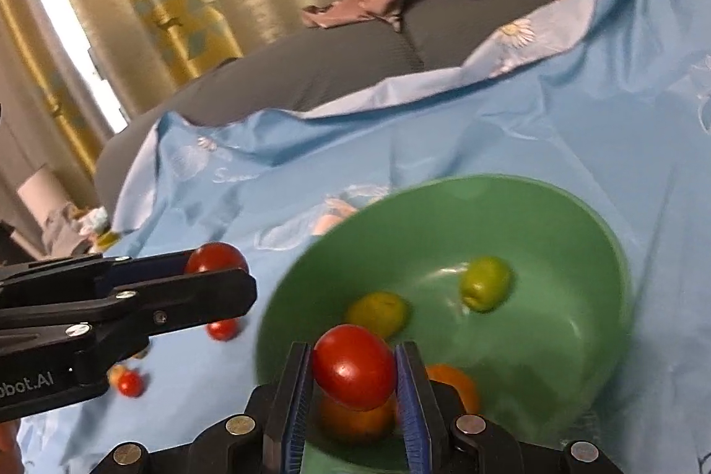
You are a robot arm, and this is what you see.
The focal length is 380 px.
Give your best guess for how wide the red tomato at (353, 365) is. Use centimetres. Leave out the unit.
2.8
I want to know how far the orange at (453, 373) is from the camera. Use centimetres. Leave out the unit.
19.1
